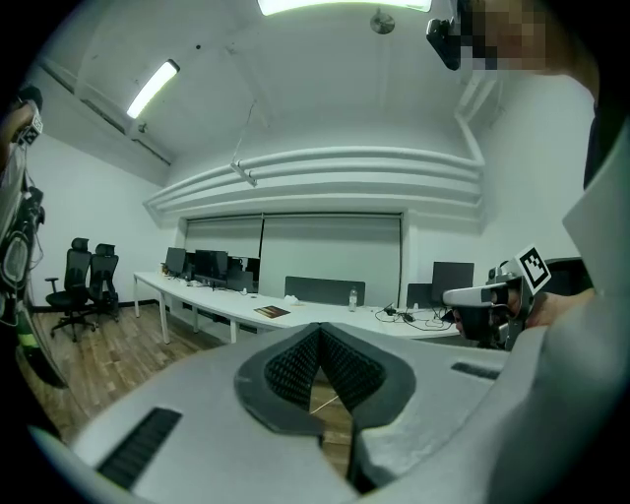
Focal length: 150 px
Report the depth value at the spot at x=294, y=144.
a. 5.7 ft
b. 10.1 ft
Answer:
a
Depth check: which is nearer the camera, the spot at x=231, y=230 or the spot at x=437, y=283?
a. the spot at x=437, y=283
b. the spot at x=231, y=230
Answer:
a
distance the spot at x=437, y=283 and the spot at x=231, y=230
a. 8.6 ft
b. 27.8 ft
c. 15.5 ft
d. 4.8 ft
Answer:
a
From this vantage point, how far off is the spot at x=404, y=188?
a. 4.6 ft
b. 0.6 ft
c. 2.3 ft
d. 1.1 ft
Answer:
a
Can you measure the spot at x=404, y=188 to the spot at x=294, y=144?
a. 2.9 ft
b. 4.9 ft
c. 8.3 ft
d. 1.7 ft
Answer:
b
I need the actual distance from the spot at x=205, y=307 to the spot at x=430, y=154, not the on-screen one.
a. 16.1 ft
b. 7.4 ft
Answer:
b
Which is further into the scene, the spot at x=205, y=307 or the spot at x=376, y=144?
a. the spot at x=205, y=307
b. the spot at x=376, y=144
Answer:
b
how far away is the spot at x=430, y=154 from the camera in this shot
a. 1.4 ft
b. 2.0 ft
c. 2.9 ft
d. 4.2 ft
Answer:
c
